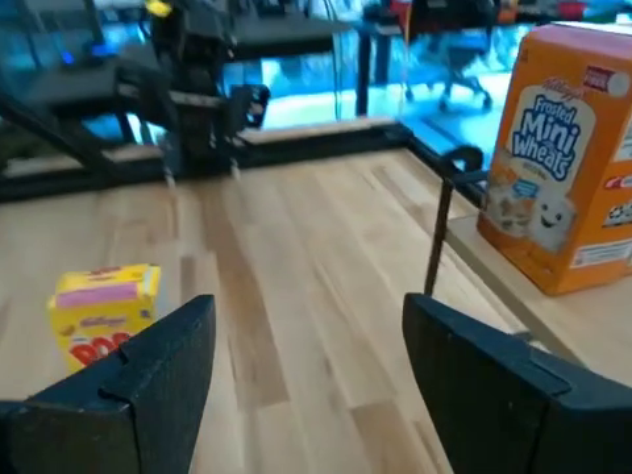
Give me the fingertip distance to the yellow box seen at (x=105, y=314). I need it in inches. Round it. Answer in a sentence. Measured at the fingertips, my distance to the yellow box is 9 inches.
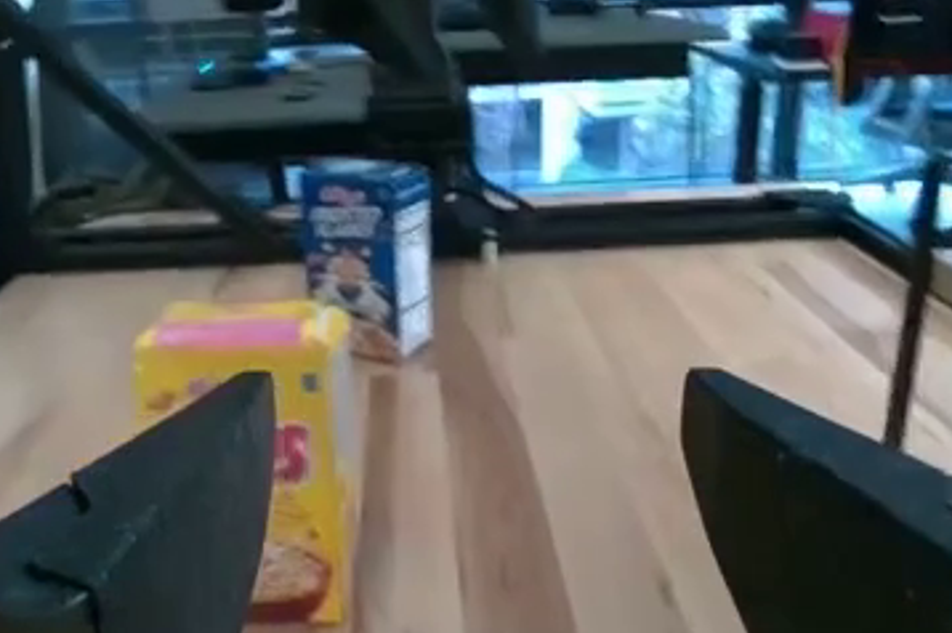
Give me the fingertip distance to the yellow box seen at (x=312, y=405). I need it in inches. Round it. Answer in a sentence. Measured at the fingertips, my distance to the yellow box seen at (x=312, y=405) is 8 inches.
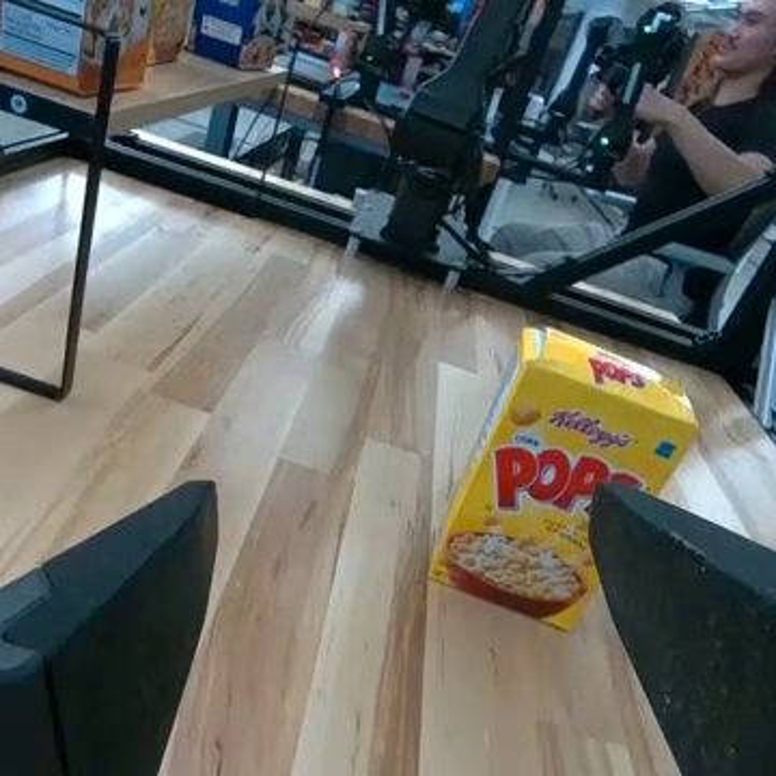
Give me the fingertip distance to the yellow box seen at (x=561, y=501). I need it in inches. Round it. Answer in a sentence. Measured at the fingertips, my distance to the yellow box seen at (x=561, y=501) is 8 inches.
